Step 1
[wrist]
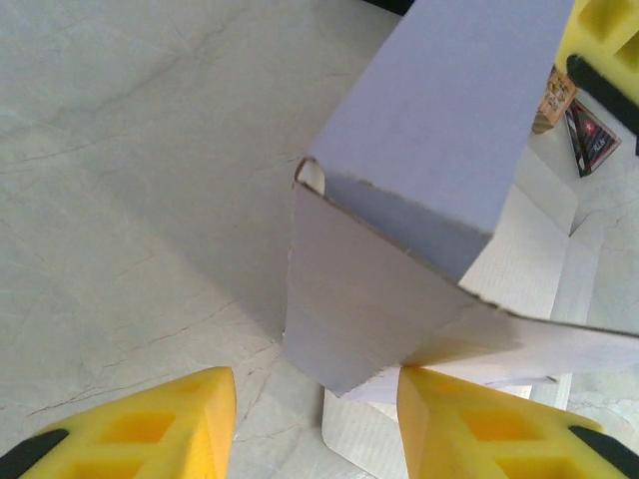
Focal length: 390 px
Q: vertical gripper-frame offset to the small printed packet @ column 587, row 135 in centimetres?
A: up by 0.9
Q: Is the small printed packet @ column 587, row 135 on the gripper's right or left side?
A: right
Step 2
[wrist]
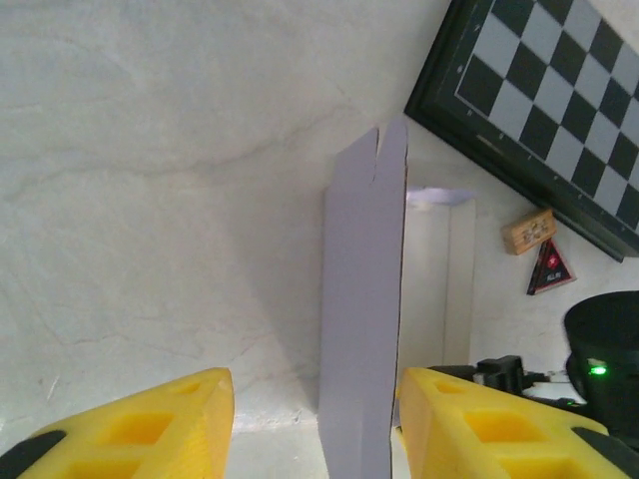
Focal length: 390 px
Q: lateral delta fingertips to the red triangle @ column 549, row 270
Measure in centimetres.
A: right by 25.8
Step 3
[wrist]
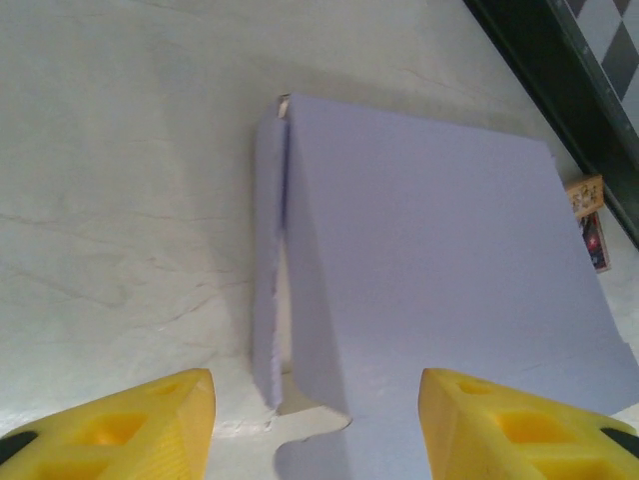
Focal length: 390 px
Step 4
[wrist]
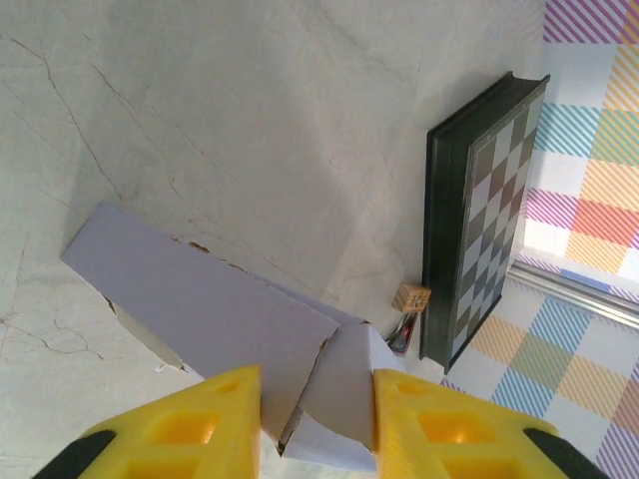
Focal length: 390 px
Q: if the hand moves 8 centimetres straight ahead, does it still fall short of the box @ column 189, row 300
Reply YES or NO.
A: NO
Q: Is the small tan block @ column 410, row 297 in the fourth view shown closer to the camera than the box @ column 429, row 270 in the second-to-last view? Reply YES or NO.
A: NO
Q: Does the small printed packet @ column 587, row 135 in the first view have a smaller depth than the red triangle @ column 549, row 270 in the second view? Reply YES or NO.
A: YES
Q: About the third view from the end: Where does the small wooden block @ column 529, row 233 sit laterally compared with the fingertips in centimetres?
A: right by 22.2
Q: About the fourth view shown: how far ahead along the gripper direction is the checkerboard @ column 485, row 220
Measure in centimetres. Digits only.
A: 33.2
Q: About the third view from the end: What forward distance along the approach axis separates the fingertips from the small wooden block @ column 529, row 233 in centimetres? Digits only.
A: 29.5
